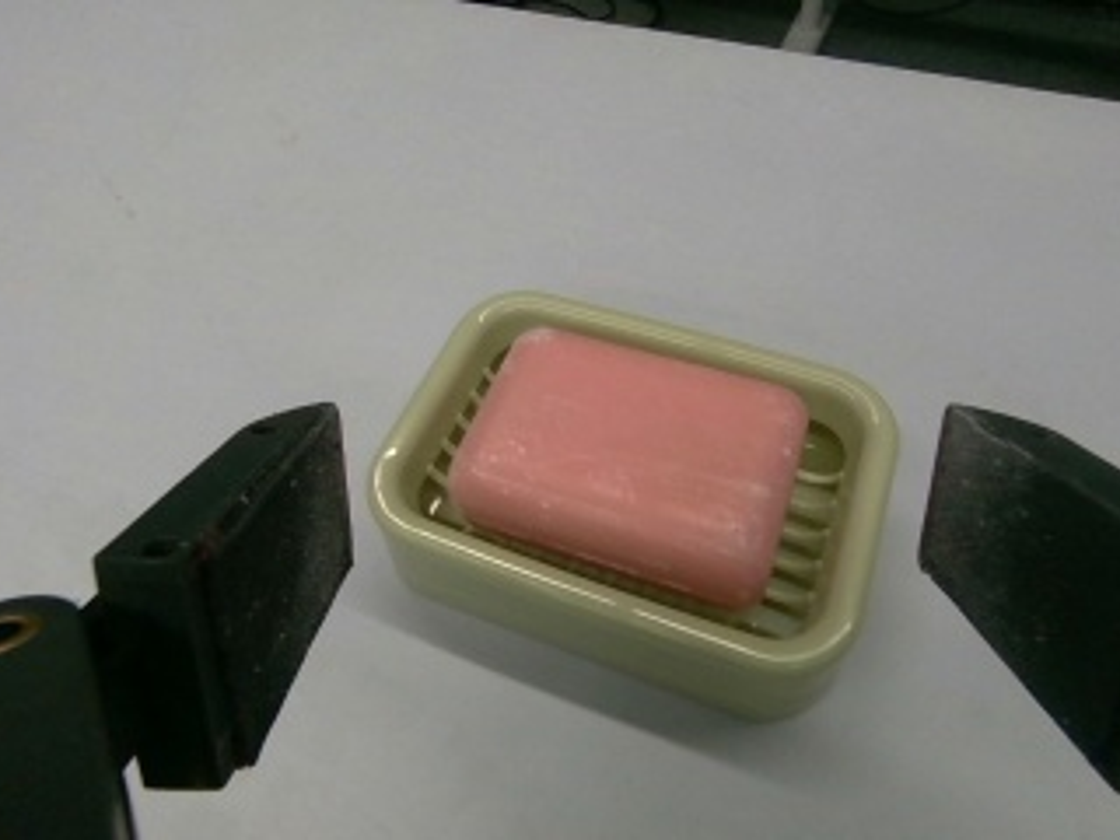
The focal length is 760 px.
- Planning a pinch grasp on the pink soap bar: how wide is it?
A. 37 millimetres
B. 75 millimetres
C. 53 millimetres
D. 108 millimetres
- C
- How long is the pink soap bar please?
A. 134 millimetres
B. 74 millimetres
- B
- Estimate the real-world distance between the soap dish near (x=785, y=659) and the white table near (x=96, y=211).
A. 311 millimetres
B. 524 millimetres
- A
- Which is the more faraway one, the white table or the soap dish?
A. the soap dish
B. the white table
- B
